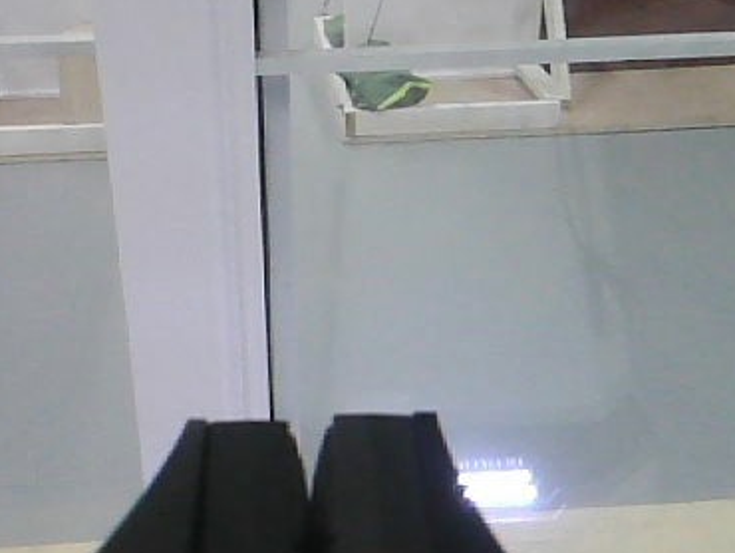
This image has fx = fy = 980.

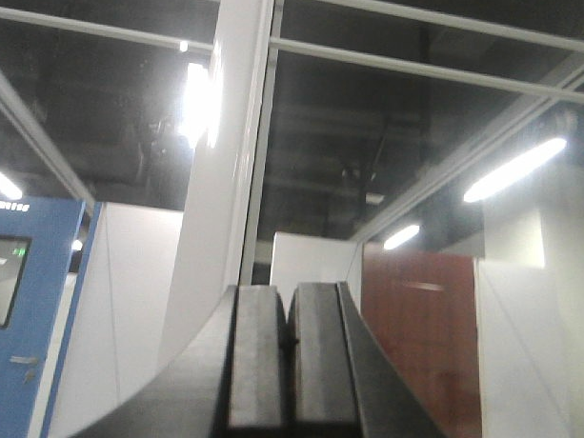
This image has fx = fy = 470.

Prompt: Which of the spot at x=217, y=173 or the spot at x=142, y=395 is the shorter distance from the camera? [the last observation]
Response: spot at x=142, y=395

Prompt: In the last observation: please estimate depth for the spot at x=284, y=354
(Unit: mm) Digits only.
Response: 87

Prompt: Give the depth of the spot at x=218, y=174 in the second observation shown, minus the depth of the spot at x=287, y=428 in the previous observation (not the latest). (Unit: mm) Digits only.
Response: 453

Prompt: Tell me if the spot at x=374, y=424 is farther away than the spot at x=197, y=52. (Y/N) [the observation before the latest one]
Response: N

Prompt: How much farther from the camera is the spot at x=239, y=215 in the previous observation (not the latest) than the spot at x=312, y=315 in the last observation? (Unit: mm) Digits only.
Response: 413

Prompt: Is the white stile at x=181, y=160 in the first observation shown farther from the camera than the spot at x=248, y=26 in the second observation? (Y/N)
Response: N

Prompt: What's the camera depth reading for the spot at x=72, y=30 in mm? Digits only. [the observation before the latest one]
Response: 484

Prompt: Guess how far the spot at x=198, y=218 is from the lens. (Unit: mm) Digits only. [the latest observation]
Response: 548

